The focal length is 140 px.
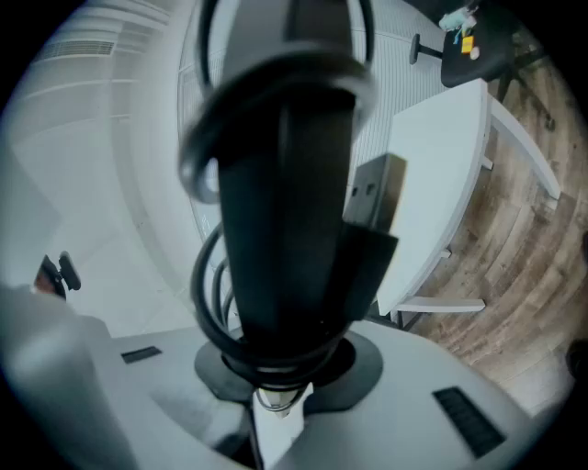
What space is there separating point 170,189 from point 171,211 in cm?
29.3

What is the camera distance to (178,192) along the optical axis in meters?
1.173

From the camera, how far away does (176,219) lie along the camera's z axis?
1.376 meters

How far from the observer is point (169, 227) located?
148.2 cm

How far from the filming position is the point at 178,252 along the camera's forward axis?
170.3 cm

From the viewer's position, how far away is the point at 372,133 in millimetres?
616

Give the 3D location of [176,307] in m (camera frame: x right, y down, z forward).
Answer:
(-2.192, 1.349, 1.946)

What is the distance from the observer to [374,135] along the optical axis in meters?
0.619

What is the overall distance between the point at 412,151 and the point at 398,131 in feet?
0.633

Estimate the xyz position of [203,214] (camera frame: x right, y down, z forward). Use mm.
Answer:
(-909, -204, 1234)

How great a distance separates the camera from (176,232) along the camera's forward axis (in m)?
1.487

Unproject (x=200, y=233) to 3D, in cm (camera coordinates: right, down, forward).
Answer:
(-102.8, -1.3, 135.2)

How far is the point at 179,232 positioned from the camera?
146.9 cm

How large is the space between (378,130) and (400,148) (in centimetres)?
19.4

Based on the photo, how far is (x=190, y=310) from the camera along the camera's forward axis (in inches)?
89.06
